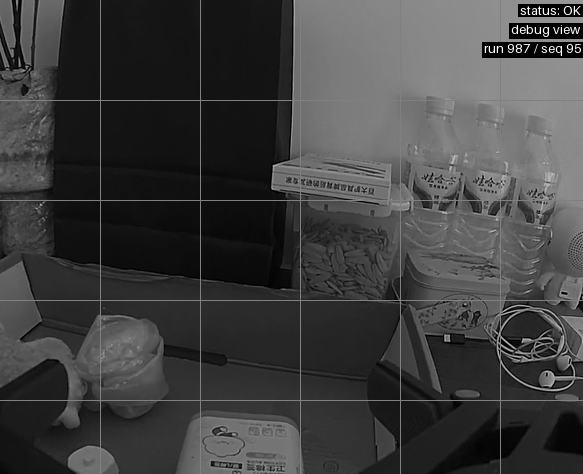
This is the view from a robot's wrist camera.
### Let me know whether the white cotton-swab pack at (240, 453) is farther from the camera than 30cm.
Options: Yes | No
No

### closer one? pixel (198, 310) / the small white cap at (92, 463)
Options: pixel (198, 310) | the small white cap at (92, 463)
the small white cap at (92, 463)

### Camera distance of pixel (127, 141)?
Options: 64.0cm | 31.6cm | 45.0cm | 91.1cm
45.0cm

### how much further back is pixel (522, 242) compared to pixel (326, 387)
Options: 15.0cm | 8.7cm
15.0cm

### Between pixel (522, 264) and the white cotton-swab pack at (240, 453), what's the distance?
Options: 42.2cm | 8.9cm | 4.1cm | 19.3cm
42.2cm

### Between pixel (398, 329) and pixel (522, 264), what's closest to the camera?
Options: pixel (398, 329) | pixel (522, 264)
pixel (398, 329)

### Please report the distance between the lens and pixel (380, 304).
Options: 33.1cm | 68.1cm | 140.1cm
33.1cm

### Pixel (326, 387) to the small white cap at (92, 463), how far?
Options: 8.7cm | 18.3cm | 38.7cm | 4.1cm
18.3cm

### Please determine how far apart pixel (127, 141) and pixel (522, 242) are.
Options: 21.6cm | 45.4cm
45.4cm

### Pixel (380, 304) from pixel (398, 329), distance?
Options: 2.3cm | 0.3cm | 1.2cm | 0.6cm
2.3cm

